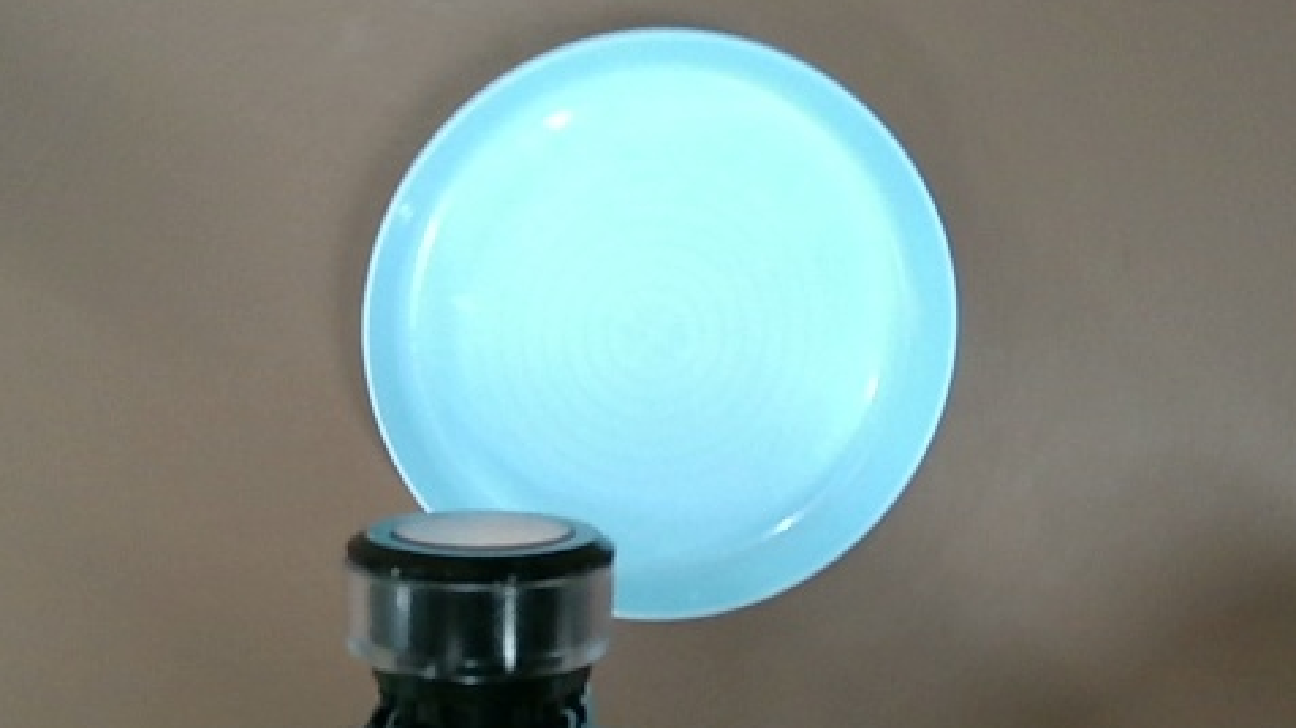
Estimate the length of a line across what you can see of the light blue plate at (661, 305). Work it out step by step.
Physical size ≈ 18.5 cm
Edge pixels: (409, 174), (923, 453)
Size in pixels = √((923 − 409)² + (453 − 174)²) = 585 px
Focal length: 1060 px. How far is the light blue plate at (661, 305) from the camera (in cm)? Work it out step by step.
Distance = focal length × physical size / size in pixels = 1060 × 18.5 / 585 = 33.5 cm
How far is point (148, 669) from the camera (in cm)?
37.8
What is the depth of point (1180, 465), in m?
0.358
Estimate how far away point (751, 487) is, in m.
0.355
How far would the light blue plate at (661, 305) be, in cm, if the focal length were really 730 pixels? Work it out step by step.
Distance = focal length × physical size / size in pixels = 730 × 18.5 / 585 = 23.1 cm
